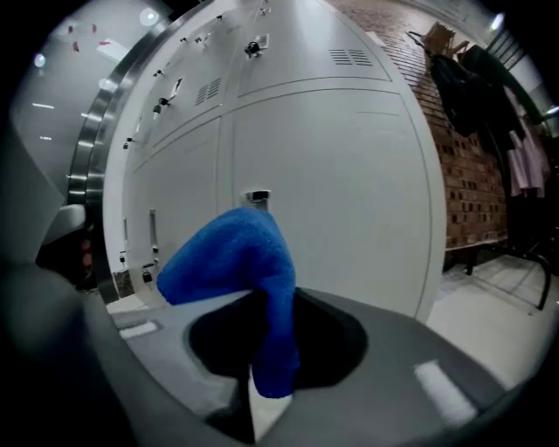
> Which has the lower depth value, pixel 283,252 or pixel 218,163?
pixel 283,252
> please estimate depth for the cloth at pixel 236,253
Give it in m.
0.090 m
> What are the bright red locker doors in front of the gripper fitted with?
The locker doors are white or pale grey rather than bright red, and they are fitted with locks or latches.
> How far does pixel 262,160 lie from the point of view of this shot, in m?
0.165 m
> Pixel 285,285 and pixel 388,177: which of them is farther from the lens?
pixel 388,177
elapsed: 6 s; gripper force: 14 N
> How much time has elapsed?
6 seconds have elapsed.
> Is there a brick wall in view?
Yes, there is.
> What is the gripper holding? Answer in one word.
Cloth
